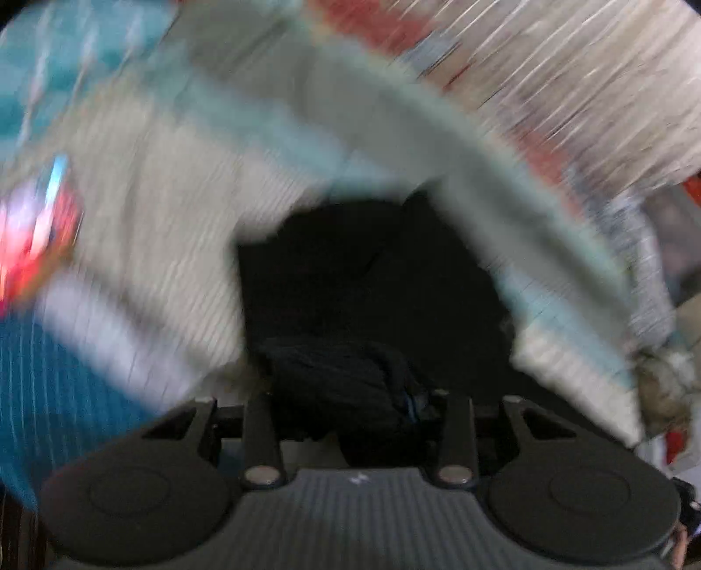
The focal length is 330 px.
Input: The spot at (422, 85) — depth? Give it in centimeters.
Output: 56.1 cm
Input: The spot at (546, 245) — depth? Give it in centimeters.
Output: 63.2 cm
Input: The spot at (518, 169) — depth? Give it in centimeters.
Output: 60.9 cm
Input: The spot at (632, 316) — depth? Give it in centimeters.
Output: 75.2 cm
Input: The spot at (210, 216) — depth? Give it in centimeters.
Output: 28.9 cm
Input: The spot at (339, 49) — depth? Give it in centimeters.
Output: 48.3 cm
